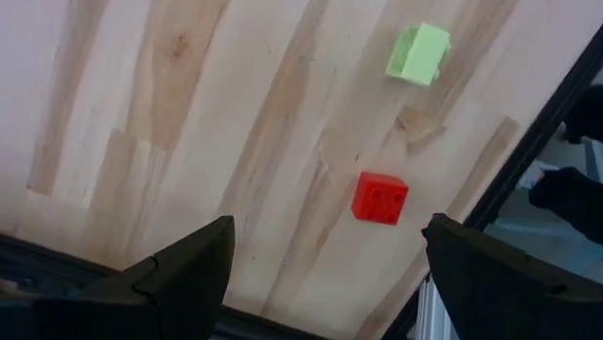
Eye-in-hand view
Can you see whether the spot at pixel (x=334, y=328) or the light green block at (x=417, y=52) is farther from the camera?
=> It's the spot at pixel (x=334, y=328).
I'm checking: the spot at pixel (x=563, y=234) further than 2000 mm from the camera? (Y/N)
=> N.
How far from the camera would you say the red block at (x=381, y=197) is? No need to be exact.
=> 225 mm or so.
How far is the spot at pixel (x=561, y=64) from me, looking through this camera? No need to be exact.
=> Looks like 224 mm.
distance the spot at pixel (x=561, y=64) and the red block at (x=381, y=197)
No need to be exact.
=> That's roughly 158 mm.
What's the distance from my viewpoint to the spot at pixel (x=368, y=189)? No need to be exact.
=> Somewhere near 226 mm.
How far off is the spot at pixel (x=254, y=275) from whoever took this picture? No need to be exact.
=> Estimated at 264 mm.
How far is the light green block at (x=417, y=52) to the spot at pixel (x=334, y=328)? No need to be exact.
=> Around 239 mm.
